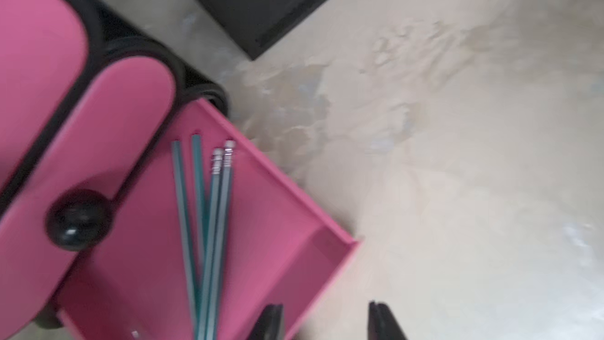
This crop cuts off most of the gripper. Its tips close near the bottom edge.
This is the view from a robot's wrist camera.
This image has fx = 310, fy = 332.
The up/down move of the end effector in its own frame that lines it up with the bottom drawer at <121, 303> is 112 millimetres down.
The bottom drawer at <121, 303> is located 213 millimetres from the end effector's fingertips.
